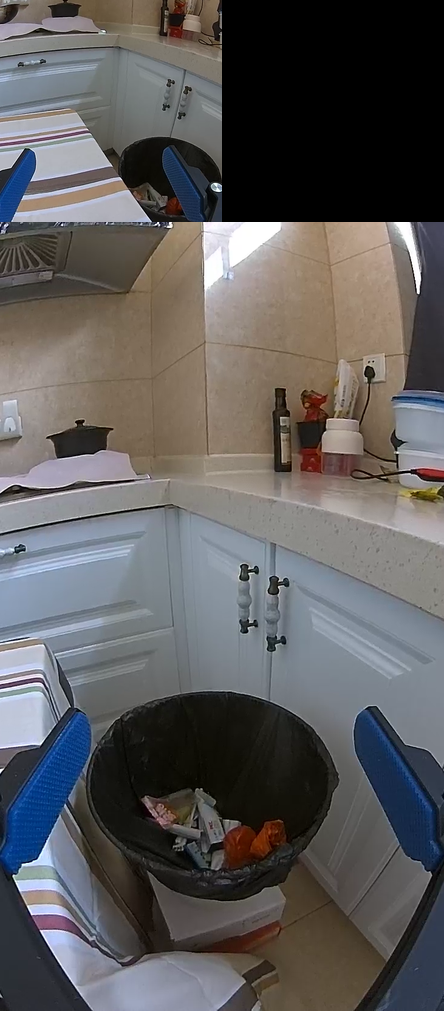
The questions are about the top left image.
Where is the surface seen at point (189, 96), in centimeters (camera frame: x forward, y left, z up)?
(55.8, -25.7, 4.4)

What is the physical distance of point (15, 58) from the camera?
0.63 meters

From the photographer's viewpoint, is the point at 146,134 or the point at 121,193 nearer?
the point at 121,193

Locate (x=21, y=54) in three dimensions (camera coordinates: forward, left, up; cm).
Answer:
(63.0, 35.4, 22.2)

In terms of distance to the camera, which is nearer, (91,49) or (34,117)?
(34,117)

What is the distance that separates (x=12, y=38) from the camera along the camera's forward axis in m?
0.62

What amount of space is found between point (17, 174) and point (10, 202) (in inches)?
0.64

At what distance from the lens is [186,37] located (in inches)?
35.22

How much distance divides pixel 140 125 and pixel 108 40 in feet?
1.36

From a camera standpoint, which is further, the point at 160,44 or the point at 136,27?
the point at 136,27

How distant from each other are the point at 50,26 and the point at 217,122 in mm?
758

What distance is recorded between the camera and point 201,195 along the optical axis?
7.1 centimetres

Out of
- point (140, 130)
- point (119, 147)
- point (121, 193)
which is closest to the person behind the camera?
point (121, 193)

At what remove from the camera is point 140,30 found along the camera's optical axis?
921 millimetres

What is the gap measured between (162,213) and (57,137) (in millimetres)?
273

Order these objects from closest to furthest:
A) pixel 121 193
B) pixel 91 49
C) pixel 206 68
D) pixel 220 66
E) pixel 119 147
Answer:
pixel 121 193
pixel 220 66
pixel 206 68
pixel 91 49
pixel 119 147

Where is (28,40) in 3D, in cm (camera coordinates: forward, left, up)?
(61.3, 31.8, 27.0)

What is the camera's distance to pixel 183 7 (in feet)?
2.88

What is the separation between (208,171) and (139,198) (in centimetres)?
21.0

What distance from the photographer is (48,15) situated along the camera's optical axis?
107.9cm

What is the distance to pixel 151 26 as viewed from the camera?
94.6 cm

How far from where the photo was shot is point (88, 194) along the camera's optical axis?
0.26 meters

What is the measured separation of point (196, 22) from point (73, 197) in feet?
3.22
